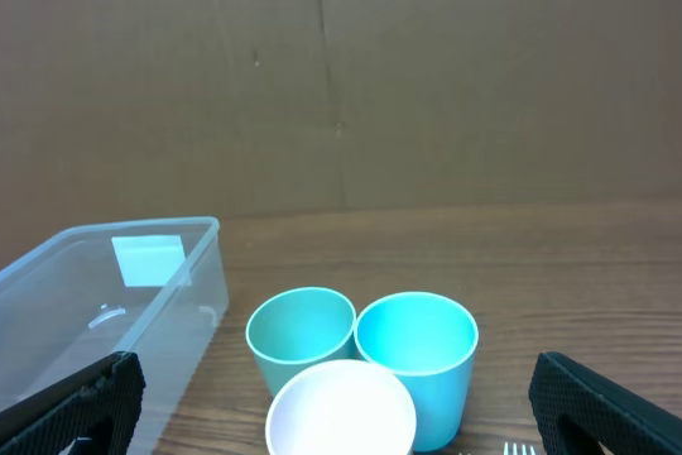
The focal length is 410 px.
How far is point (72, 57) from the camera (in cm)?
59.4
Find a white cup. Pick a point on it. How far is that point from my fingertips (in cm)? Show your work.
Where the fingertips would meet: at (330, 376), depth ≈ 9.5 cm
White cup: at (341, 411), depth ≈ 22.3 cm
Forward = object depth - fingertip depth = 22.3 - 9.5 = 12.8 cm
Right of the fingertips ≈ 0.6 cm
Down from the fingertips ≈ 6.6 cm
Total distance = √(forward² + right² + down²) = √(12.8² + 0.6² + 6.6²) = 14.4 cm
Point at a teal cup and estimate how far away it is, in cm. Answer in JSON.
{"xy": [417, 335], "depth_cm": 29.6}
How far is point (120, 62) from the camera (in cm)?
58.6
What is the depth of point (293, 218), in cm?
64.9
